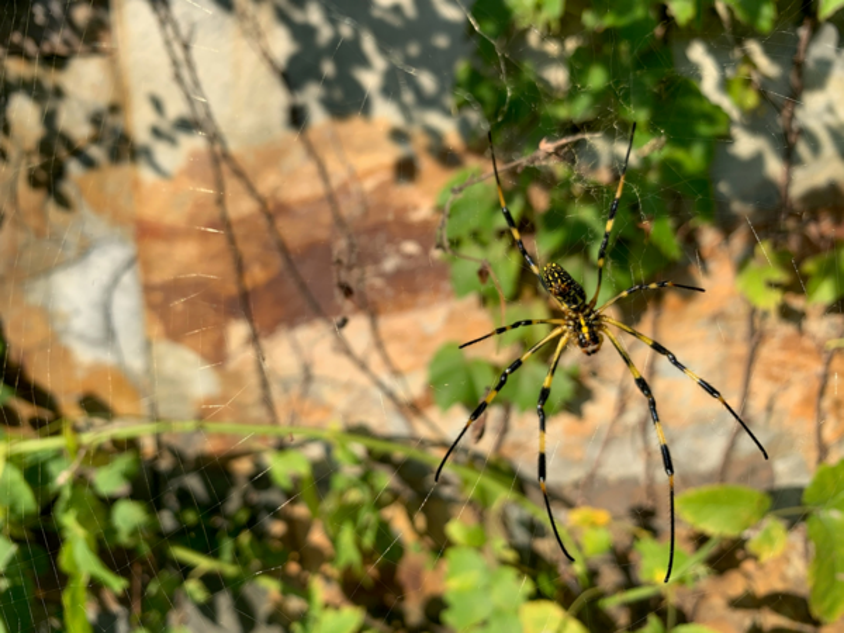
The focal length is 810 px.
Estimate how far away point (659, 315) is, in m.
0.420
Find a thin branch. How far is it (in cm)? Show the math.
Position in the image: (788, 116)
Edges: (782, 228), (808, 14)
Size in pixels = sqrt((808 - 782)^2 + (228 - 14)^2) = 216 px
True size: about 9.4 cm
Distance = focal length * true size / size in pixels = 810 * 9.4 / 216 = 35.2 cm
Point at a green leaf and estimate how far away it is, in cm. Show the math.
Position in the image: (722, 508)
Edges: (677, 509), (770, 505)
Size in pixels = sqrt((770 - 677)^2 + (509 - 505)^2) = 93 px
True size: about 3.7 cm
Distance = focal length * true size / size in pixels = 810 * 3.7 / 93 = 32.2 cm
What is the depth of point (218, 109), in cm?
40.1
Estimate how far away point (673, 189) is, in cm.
32.8
